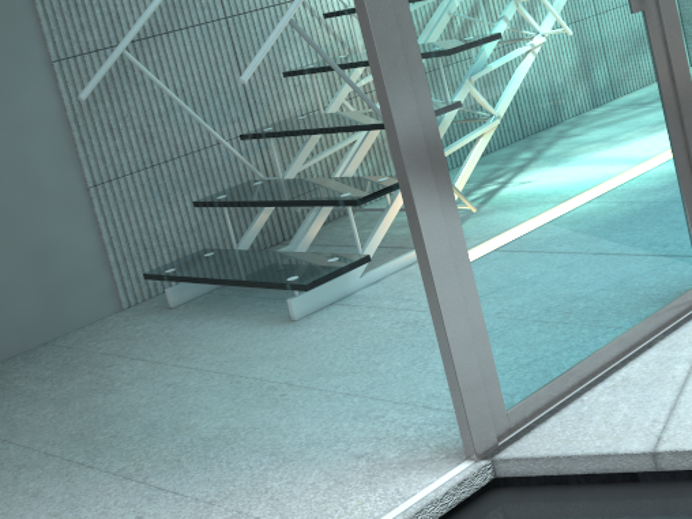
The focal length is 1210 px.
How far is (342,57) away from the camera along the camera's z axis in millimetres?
4149

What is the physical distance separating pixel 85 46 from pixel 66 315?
32.6 inches

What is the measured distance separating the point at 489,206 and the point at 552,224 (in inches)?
6.9

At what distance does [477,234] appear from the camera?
217 centimetres

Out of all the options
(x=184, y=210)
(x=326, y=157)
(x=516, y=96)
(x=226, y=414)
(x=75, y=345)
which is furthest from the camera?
(x=326, y=157)

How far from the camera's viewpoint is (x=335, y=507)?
2.16 m

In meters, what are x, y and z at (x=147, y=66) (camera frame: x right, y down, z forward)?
(-0.64, -0.63, 3.97)

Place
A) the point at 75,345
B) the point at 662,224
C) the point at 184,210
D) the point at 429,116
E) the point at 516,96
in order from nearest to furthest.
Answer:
the point at 429,116
the point at 516,96
the point at 662,224
the point at 75,345
the point at 184,210

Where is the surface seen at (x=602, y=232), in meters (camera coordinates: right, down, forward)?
(0.51, -0.05, 2.40)

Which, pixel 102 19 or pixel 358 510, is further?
pixel 102 19

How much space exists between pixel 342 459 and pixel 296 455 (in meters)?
0.12

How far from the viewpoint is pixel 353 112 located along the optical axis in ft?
12.8

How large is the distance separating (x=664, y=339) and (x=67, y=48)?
7.10 ft

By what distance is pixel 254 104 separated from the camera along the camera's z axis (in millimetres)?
4238

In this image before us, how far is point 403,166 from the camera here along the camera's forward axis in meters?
2.05

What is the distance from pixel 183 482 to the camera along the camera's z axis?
2458 mm

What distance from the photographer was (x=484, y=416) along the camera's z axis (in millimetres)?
2180

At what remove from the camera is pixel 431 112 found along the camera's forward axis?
2086 millimetres

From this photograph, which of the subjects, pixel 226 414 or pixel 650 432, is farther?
pixel 226 414

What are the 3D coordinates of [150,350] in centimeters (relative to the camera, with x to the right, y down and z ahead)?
(-53, 24, 342)

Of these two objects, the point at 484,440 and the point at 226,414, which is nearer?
the point at 484,440

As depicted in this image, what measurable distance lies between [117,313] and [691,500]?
7.72 ft

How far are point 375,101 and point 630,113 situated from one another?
2.20 m
